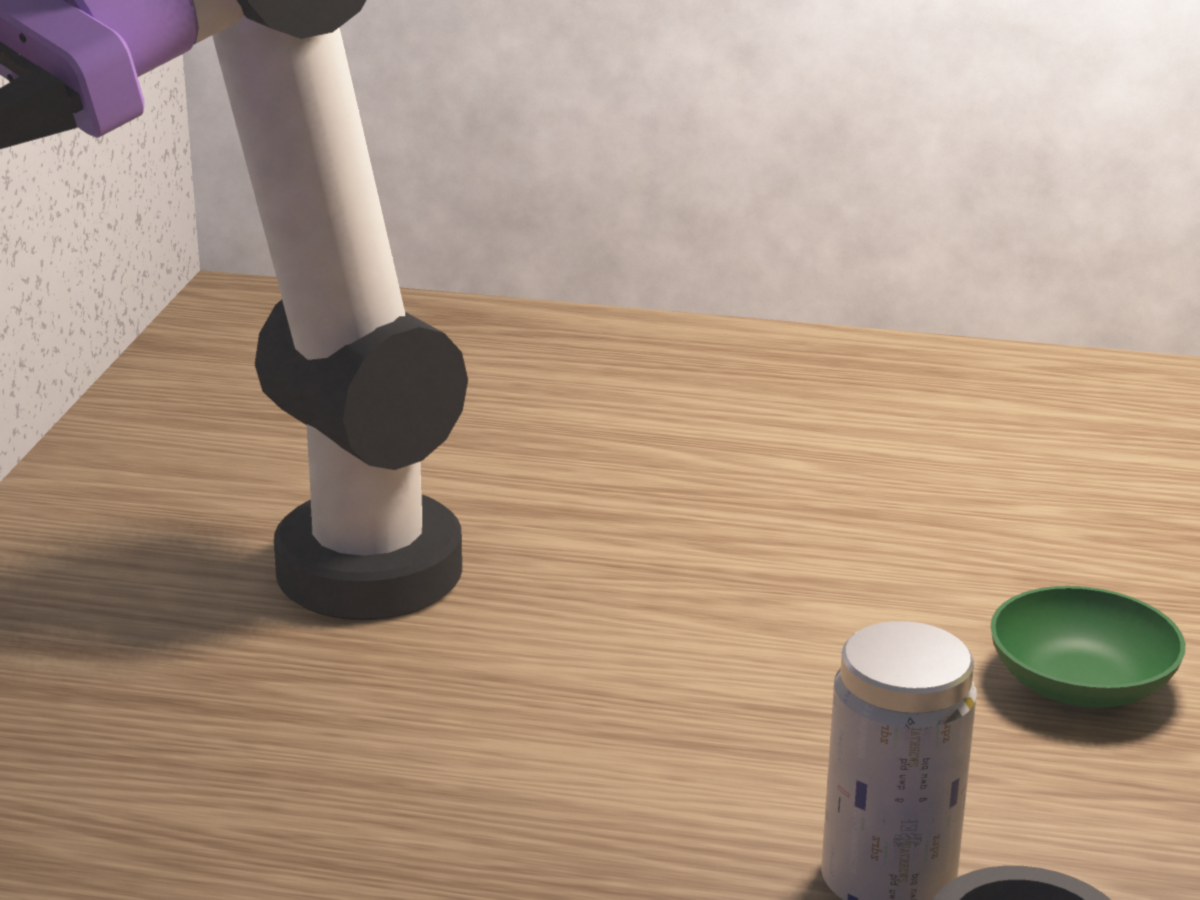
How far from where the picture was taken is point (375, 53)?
1.77 metres

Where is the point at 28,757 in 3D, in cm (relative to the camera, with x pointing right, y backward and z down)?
(-32.5, -124.4, 17.5)

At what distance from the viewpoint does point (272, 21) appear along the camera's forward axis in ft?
3.86

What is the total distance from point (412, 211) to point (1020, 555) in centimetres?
62.9

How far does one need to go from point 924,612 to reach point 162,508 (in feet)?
1.72

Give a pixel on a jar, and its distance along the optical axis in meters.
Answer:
(898,762), 1.075 meters

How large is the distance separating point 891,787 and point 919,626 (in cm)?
8.4

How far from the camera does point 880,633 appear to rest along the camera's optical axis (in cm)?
110.5

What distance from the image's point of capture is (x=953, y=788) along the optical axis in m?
1.09

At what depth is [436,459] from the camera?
157.6cm

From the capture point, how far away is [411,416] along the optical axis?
133.6 cm

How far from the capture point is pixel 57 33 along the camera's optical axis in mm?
1104

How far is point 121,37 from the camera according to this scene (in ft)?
3.61

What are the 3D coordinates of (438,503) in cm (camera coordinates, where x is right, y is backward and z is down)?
(-10.7, -144.4, 3.5)

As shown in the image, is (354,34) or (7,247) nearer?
(7,247)

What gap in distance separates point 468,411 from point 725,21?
36.6 centimetres

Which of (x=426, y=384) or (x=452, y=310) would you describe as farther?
(x=452, y=310)

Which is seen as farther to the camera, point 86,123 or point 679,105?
point 679,105
